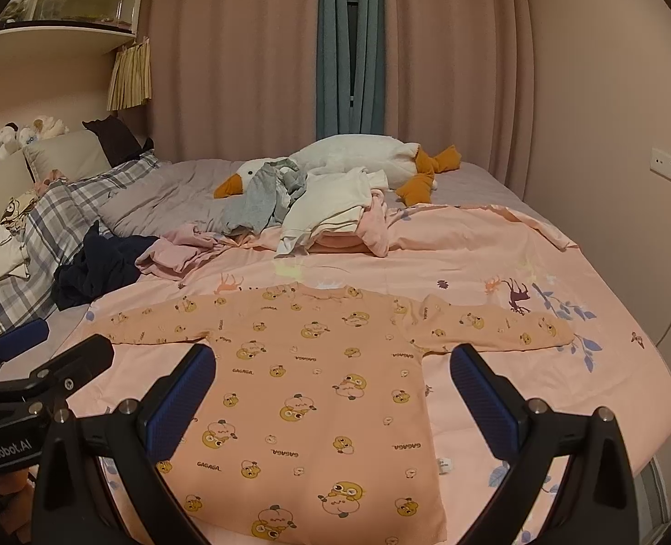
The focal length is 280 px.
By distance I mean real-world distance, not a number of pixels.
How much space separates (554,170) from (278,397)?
1.67m

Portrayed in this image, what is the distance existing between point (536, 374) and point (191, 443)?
0.54 metres

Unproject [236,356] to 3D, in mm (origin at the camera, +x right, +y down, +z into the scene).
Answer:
(-163, 139, 428)

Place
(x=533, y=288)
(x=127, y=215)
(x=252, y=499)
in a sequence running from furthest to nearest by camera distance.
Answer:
(x=127, y=215) → (x=533, y=288) → (x=252, y=499)

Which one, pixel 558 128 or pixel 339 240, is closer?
pixel 339 240

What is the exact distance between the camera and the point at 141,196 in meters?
0.83

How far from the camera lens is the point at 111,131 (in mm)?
984

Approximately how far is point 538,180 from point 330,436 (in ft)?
5.69

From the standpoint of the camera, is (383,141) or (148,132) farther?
(148,132)

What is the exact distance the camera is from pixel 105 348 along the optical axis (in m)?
0.10

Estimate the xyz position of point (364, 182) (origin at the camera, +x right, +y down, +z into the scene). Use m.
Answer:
(0.073, -0.230, 0.688)

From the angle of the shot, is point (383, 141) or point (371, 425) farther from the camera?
point (383, 141)

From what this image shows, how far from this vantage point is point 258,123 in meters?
1.32

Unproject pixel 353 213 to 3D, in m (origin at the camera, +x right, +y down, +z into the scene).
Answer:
(0.042, -0.137, 0.635)

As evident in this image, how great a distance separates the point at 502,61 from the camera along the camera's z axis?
1.03m

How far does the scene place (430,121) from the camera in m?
1.27

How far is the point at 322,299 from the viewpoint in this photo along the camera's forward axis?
0.56 meters

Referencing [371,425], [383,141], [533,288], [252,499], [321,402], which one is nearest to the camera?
[252,499]

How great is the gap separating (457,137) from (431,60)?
45.3 centimetres

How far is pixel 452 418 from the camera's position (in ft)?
1.05

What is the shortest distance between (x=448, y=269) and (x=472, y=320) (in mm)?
180

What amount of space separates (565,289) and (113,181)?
5.280ft

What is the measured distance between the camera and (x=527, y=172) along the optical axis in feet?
4.44
